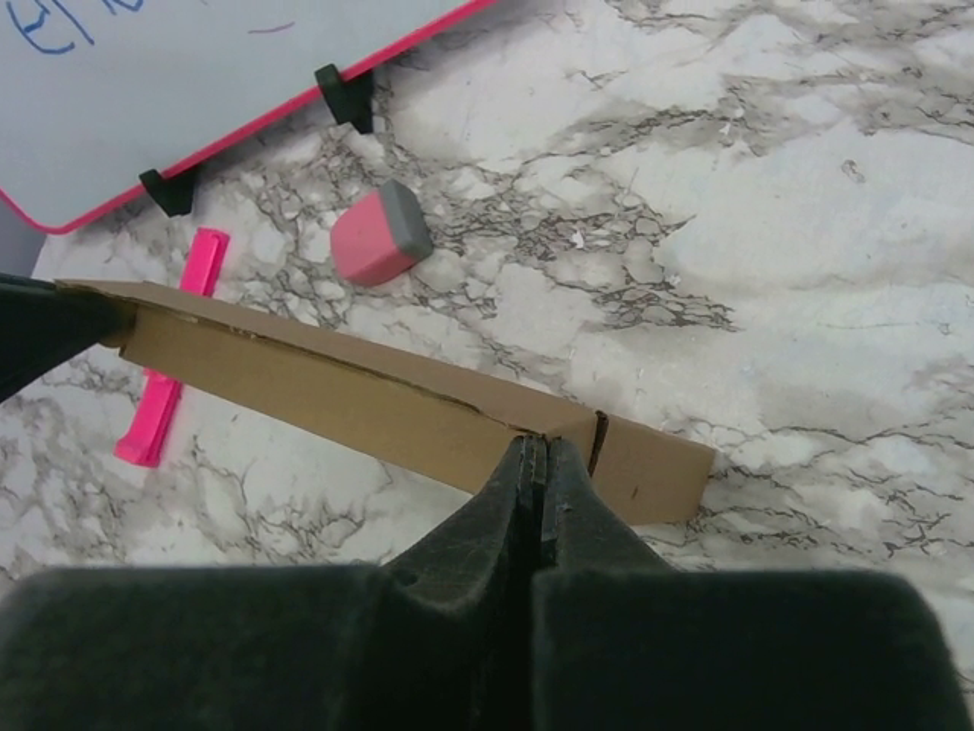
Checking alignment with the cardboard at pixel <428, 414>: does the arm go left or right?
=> left
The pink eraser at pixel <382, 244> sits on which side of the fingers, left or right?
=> left
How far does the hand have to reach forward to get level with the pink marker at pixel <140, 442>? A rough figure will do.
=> approximately 150 mm
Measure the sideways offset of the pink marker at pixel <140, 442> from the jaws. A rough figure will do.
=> left: 268 mm
